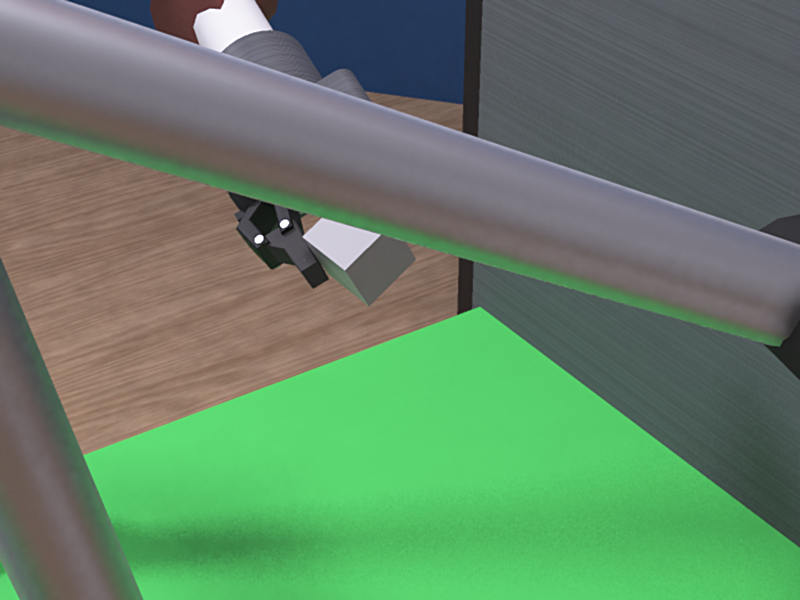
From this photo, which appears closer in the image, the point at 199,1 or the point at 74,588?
the point at 74,588

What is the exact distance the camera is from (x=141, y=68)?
499 millimetres

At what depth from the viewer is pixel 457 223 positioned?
0.56m

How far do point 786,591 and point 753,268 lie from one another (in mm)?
466

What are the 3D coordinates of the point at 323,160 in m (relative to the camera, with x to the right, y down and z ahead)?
(-0.028, -0.052, 0.533)

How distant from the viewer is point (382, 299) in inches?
112.12

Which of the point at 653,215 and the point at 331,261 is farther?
the point at 331,261

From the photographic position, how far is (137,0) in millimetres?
3750

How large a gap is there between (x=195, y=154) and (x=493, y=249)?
131 millimetres

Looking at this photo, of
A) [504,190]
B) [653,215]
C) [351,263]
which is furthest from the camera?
[351,263]

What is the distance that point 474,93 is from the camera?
243.0cm

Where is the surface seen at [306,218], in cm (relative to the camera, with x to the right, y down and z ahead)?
(-20.3, -17.7, 312.3)

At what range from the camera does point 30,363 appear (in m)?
0.55

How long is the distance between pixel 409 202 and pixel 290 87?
0.209 feet

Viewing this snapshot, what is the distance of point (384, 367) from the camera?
1.25m

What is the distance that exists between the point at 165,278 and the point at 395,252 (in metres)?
2.26

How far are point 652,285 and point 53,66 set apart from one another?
0.27 m

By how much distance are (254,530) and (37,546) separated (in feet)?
1.63

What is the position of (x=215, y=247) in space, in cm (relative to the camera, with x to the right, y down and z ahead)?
(-38.7, -11.0, 301.8)

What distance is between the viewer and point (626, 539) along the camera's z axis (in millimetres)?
1068

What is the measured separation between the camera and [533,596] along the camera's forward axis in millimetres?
1018

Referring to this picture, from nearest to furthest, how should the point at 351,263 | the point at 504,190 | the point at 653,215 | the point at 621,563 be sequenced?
the point at 504,190 → the point at 653,215 → the point at 351,263 → the point at 621,563

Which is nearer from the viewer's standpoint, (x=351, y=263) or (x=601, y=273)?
(x=601, y=273)
